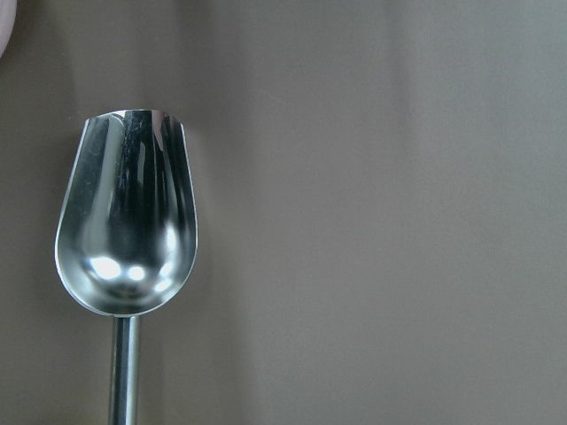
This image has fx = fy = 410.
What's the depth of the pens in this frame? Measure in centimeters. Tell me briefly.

I can't find the pens in this picture.

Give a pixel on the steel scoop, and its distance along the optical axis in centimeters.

123,230, 28.8 centimetres

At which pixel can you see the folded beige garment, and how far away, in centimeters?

I don't see any folded beige garment in this image.

